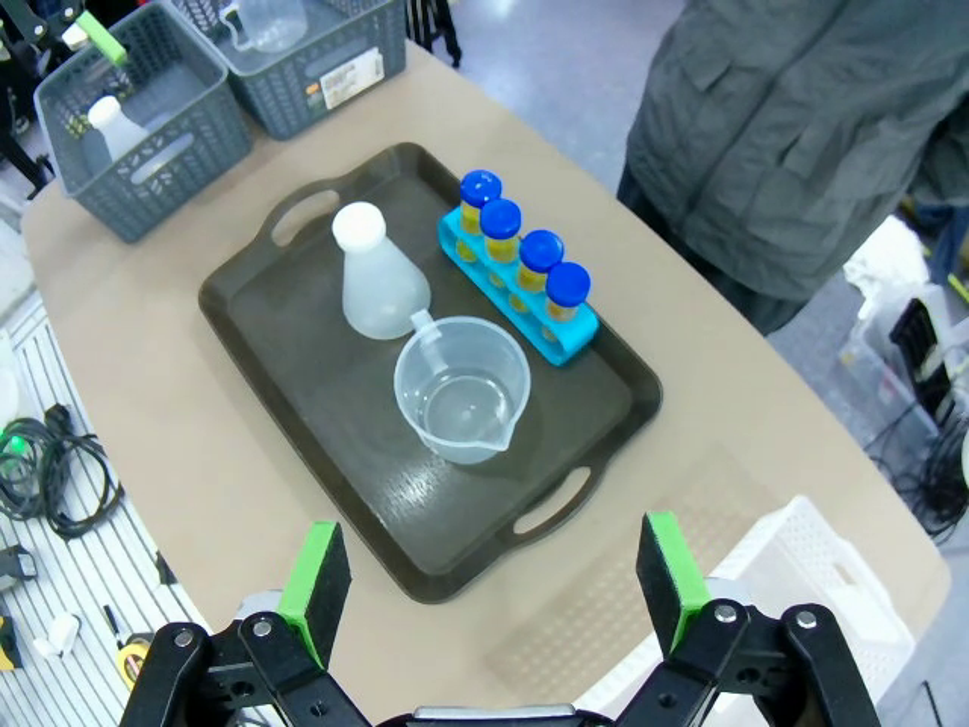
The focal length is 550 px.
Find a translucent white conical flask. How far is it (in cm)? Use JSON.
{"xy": [385, 288], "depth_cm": 44.7}
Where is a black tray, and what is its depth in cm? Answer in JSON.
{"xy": [435, 518], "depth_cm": 46.2}
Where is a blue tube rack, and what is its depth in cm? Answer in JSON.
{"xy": [573, 333], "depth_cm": 45.6}
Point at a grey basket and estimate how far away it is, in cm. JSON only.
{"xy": [170, 87], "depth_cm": 63.6}
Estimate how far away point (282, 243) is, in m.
0.547
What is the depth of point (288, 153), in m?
0.592
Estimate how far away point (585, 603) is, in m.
0.442
